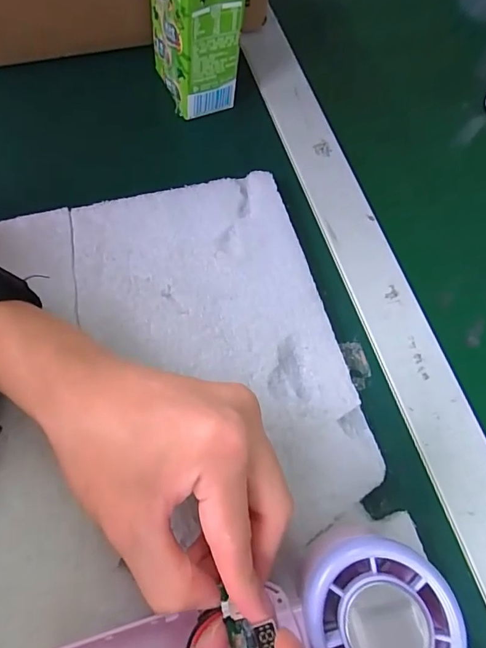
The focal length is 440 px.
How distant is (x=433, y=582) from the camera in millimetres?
176

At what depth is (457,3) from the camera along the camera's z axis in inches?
20.20

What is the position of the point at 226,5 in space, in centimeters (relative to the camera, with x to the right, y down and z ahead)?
(-1.0, -19.8, 26.3)

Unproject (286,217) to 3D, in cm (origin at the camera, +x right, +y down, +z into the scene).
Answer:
(2.8, -7.2, 29.4)

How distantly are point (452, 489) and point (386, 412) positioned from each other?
5.1cm

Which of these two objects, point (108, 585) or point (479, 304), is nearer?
point (108, 585)

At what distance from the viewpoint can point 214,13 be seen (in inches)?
10.40

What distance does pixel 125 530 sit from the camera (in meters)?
0.164

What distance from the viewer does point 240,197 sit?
300 millimetres

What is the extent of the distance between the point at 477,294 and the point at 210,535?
0.585m

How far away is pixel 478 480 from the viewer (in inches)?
10.18

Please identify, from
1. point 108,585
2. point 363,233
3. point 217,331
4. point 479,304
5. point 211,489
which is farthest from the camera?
point 479,304

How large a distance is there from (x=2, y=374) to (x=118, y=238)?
0.407ft

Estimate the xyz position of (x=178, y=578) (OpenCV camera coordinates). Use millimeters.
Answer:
(-24, 92, 163)

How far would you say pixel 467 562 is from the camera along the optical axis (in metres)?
0.244

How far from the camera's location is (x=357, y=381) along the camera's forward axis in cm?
27.2

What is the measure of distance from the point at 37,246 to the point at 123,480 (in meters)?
0.172

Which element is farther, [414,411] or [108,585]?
[414,411]

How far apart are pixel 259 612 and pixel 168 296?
0.541 ft

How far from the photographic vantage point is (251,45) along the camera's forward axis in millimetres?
364

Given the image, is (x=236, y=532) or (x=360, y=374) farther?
(x=360, y=374)

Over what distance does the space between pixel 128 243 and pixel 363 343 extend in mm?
161

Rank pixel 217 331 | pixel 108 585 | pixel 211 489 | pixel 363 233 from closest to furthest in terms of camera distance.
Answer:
pixel 211 489
pixel 108 585
pixel 217 331
pixel 363 233
